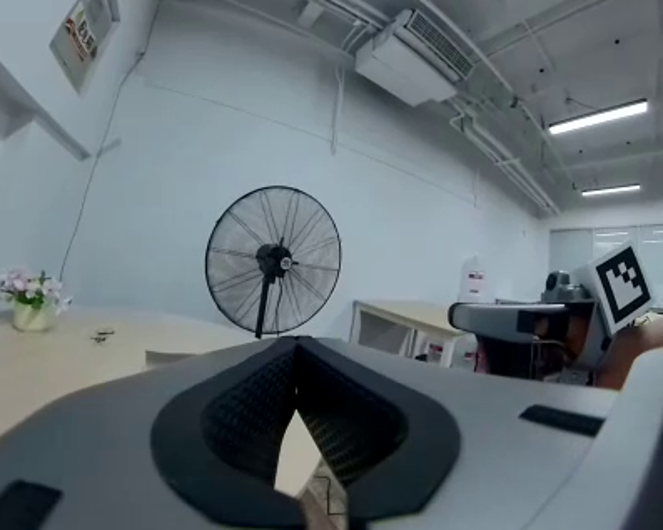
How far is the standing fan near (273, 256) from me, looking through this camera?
~1.33 meters
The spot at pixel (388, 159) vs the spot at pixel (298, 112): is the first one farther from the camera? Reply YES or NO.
YES
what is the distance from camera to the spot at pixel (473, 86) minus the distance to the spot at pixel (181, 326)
~1.52 meters
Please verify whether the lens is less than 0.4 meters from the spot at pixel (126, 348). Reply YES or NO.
NO
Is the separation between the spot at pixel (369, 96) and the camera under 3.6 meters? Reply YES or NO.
YES
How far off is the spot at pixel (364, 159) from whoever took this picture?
~2.31 meters
